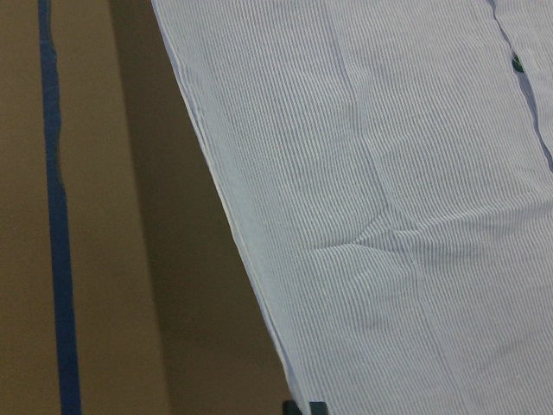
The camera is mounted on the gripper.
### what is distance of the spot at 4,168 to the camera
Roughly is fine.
9 in

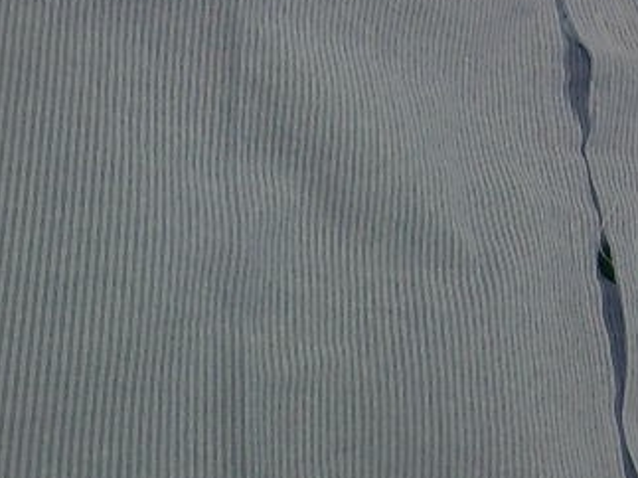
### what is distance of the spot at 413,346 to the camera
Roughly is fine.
11 in

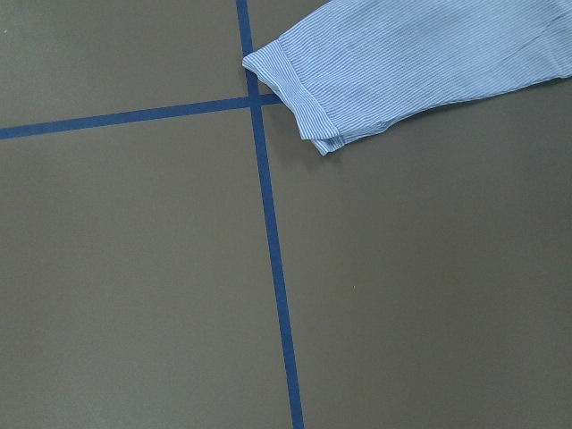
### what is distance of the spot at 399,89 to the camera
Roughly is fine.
15 in

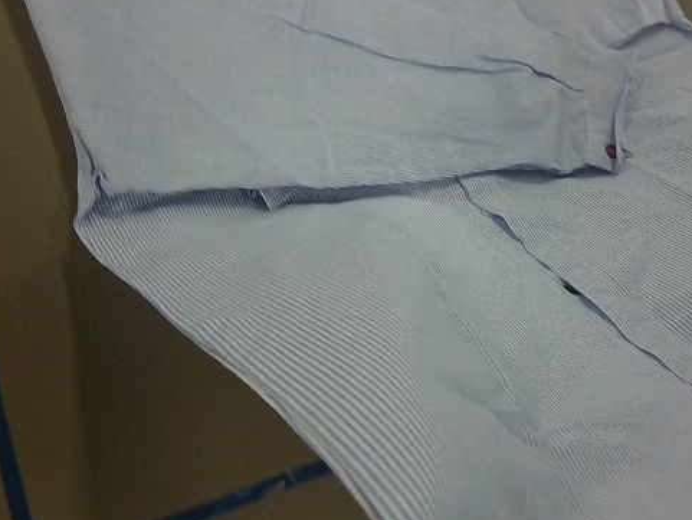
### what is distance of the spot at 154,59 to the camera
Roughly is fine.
18 in

